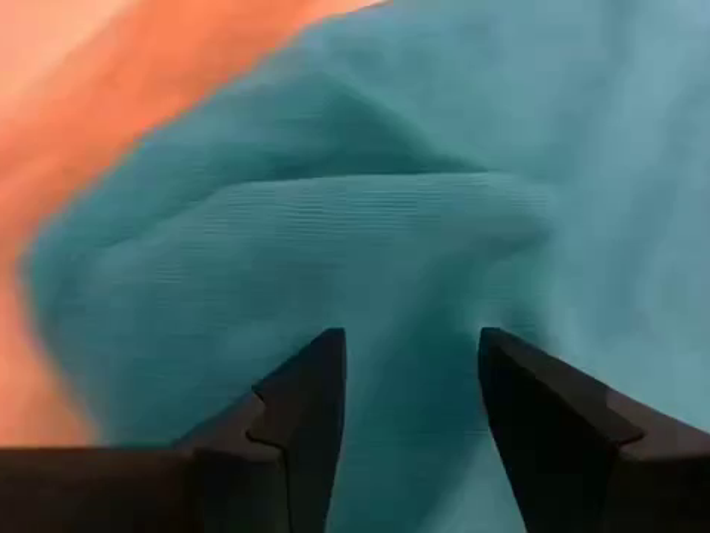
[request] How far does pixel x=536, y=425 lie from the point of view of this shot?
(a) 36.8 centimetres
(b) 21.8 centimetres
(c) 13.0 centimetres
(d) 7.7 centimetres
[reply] d
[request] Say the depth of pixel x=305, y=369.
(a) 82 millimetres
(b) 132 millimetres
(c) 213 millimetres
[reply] a
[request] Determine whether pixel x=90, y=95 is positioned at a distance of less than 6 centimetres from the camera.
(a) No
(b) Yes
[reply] a
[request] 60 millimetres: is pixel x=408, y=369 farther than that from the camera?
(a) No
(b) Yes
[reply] b
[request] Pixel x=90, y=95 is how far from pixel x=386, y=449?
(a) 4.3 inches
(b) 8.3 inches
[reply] a
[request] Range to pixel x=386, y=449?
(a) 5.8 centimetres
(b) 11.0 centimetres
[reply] b
